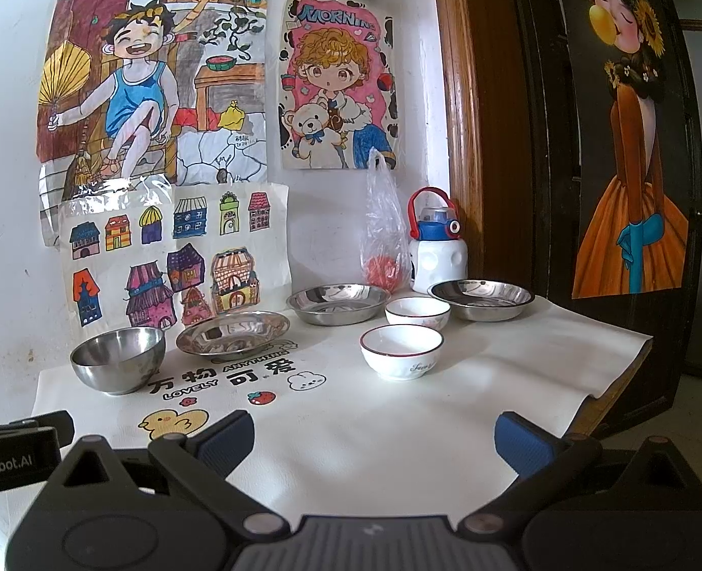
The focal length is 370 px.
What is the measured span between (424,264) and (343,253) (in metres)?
0.151

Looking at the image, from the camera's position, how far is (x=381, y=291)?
616 millimetres

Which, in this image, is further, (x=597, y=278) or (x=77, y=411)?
(x=597, y=278)

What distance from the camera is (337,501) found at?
0.216 m

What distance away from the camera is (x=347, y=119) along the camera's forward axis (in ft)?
2.167

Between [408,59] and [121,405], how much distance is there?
814 millimetres

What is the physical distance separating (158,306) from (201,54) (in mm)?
405

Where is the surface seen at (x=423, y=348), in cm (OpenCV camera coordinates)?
(8.0, 6.9, 40.5)

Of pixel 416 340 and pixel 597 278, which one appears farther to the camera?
pixel 597 278

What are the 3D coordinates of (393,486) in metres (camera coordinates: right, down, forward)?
(0.028, 0.135, 0.226)

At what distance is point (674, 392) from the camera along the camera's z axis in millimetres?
1093

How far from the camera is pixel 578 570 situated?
3.4cm

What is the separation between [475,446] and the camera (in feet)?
0.844

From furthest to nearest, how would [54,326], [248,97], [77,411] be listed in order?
[248,97] > [54,326] > [77,411]

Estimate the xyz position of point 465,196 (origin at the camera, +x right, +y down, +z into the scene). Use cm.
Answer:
(22.7, -18.1, 71.5)

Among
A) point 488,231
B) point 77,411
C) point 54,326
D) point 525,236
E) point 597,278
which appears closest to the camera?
point 77,411

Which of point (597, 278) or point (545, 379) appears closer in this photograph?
point (545, 379)

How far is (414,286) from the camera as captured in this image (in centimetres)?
69.3

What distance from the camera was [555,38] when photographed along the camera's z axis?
70.8 centimetres

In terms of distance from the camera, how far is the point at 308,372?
1.342 feet

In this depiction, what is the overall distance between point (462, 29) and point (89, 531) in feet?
2.809

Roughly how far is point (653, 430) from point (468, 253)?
114.9cm

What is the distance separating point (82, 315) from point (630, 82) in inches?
55.56
